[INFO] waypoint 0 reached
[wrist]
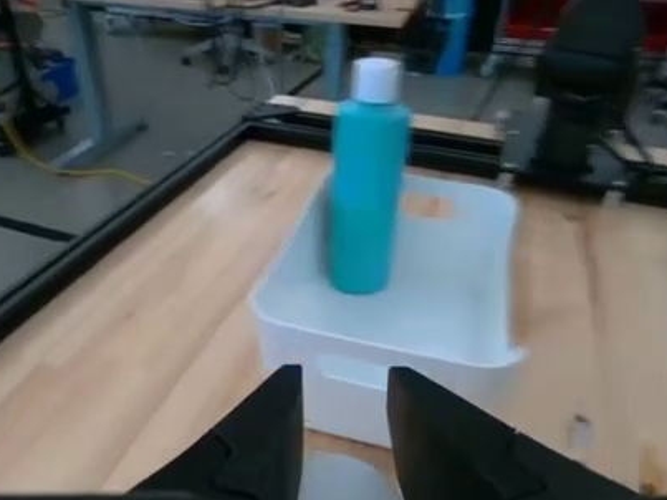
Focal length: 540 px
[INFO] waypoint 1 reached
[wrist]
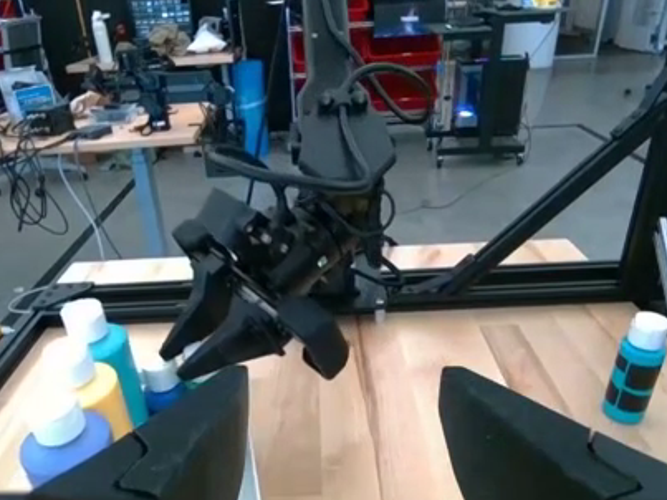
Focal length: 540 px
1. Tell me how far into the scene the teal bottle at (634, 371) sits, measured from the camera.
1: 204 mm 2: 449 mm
2
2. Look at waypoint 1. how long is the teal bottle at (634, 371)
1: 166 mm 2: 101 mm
2
